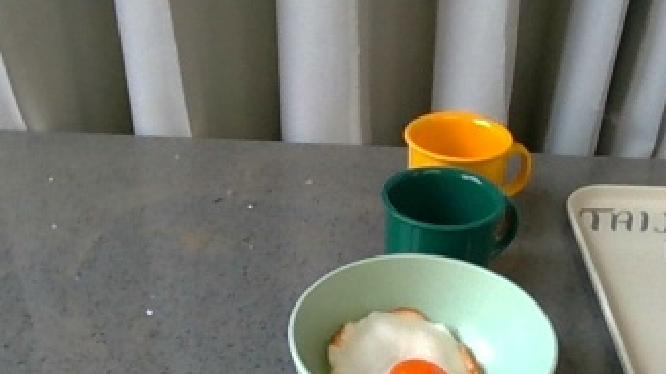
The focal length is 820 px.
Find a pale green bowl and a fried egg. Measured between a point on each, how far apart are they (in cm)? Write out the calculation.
Pale green bowl: at (493, 315), depth: about 44.2 cm
Fried egg: at (403, 366), depth: about 41.3 cm
Gap across the image: about 5.6 cm
Depth gap = 44.2 - 41.3 = 2.9 cm
Straight-line distance = sqrt(gap across the image^2 + depth gap^2) = sqrt(5.6^2 + 2.9^2) = 6.3 cm
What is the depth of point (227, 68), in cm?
69.3
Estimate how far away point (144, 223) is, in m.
0.58
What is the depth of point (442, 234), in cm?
46.4
